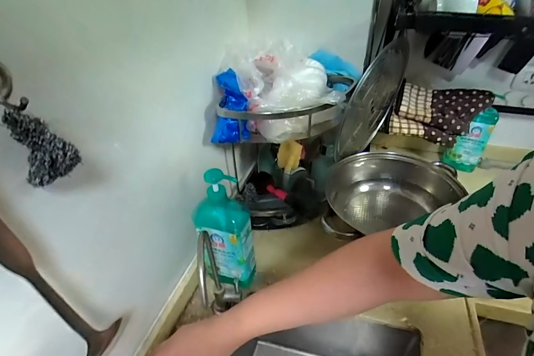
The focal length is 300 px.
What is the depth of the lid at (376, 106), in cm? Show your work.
Endpoints: (402, 35), (339, 160)
True size ≈ 34.0 cm
Size in the image = √((402 − 339)² + (160 − 35)²) = 140 px
Depth = focal length × true size / size in the image = 300 × 34.0 / 140 = 72.9 cm
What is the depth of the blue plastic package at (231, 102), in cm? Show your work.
Endpoints: (231, 68), (230, 143)
True size ≈ 14.7 cm
Size in the image = √((231 − 230)² + (143 − 68)²) = 75 px
Depth = focal length × true size / size in the image = 300 × 14.7 / 75 = 58.8 cm
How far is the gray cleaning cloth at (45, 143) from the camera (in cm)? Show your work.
Endpoints: (8, 109), (42, 187)
True size ≈ 7.4 cm
Size in the image = √((42 − 8)² + (187 − 109)²) = 85 px
Depth = focal length × true size / size in the image = 300 × 7.4 / 85 = 26.1 cm
